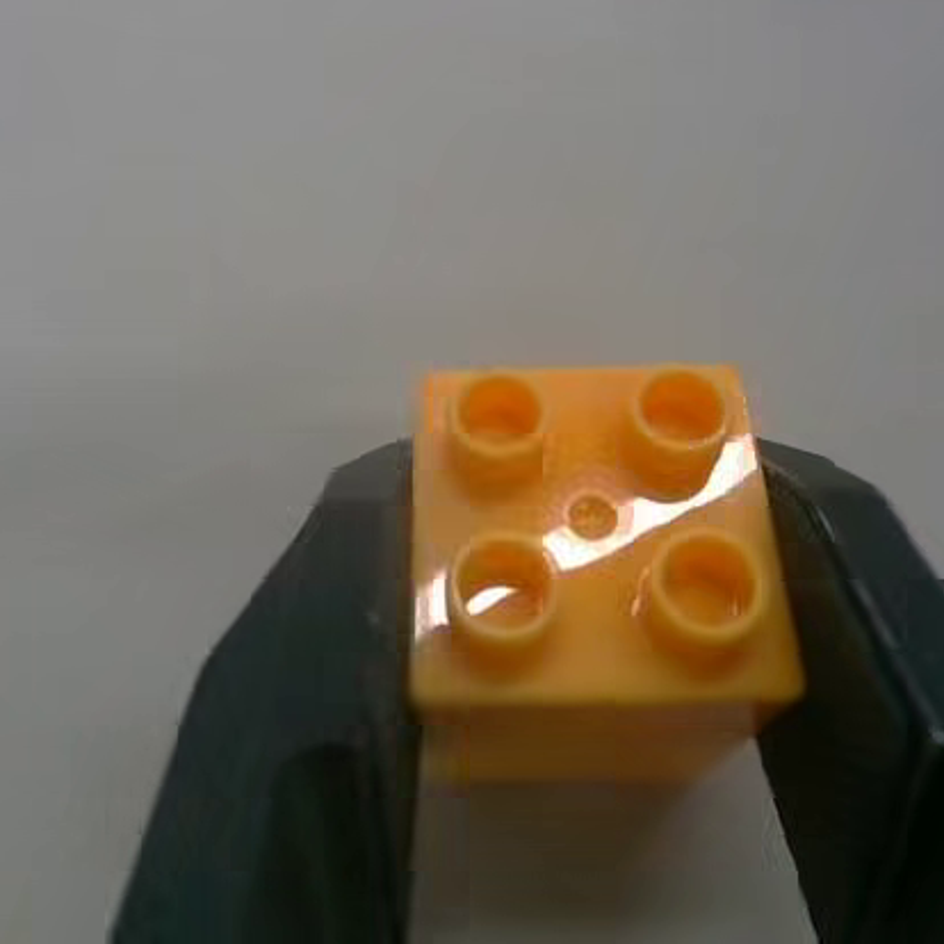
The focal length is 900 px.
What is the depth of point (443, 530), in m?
0.08
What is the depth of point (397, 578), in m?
0.07
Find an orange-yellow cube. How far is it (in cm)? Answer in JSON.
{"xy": [603, 564], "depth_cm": 7.7}
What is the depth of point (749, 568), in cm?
7.2
